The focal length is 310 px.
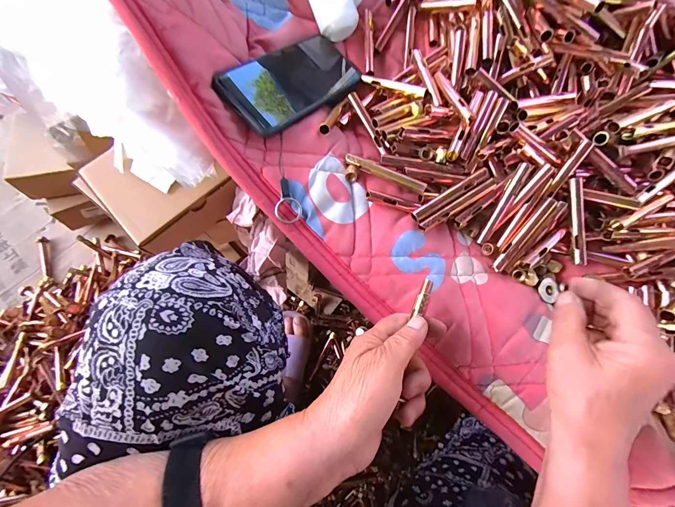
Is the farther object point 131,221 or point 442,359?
point 131,221

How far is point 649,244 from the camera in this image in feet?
0.982

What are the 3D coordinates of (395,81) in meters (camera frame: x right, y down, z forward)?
(0.068, -0.201, 0.366)

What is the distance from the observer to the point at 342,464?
7.76 inches

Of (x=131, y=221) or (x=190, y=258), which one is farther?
(x=131, y=221)

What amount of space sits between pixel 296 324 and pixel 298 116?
1.259 ft

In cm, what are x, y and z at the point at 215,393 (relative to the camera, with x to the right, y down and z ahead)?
(-8.5, 9.9, 22.0)

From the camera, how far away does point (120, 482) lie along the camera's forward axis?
0.187m

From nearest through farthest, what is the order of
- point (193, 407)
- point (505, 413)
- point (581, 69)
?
1. point (193, 407)
2. point (505, 413)
3. point (581, 69)

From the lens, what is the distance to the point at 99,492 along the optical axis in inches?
7.19

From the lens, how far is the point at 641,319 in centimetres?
19.9

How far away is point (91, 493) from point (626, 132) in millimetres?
524

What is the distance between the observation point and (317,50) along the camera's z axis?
37.8cm

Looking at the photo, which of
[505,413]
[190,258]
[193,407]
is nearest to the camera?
[193,407]

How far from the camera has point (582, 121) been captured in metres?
0.324

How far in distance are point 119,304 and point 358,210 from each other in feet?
0.675

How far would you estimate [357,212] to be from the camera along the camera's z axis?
305 mm

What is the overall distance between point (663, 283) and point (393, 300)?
278 mm

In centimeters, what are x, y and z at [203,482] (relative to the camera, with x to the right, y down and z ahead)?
(-8.0, 13.6, 18.6)

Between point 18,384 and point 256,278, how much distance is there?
0.482 metres

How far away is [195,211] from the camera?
1.291 feet

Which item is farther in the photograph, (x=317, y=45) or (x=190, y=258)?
(x=317, y=45)

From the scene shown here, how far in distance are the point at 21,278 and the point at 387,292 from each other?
820 mm
